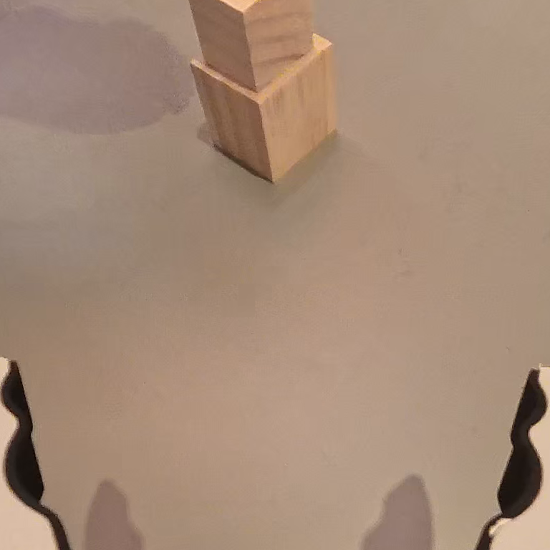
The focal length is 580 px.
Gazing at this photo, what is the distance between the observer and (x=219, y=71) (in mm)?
305

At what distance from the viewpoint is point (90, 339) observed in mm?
287

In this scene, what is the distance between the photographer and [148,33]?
0.425 m

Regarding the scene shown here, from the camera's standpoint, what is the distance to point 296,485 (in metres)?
0.229

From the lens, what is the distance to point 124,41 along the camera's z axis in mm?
424

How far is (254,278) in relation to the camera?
11.63 inches

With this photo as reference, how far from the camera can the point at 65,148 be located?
0.371 meters

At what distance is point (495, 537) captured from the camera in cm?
7.3
